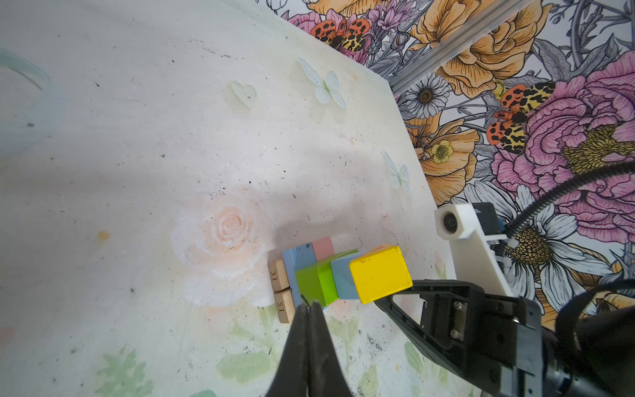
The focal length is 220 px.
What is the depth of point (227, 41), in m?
0.281
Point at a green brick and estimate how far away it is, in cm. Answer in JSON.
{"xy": [316, 283], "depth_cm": 18.2}
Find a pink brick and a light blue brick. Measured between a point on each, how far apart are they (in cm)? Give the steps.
Pink brick: pixel (322, 245), depth ≈ 23.4 cm
Light blue brick: pixel (345, 284), depth ≈ 17.3 cm
Difference in the image plane ≈ 2.0 cm
Depth difference = 23.4 - 17.3 = 6.1 cm
Total distance = √(difference in the image plane² + depth difference²) = √(2.0² + 6.1²) = 6.4 cm
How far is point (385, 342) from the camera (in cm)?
29.3
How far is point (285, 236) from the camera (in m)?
0.243
